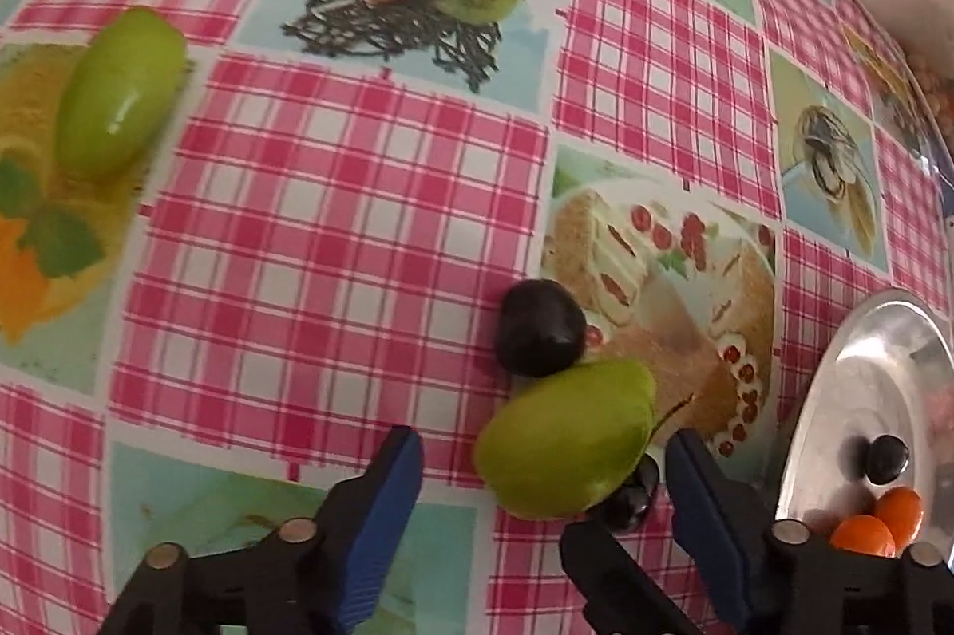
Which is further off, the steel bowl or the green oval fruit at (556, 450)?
steel bowl
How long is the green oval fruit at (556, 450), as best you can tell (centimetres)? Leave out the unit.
5
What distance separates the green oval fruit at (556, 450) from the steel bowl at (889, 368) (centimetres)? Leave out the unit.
24
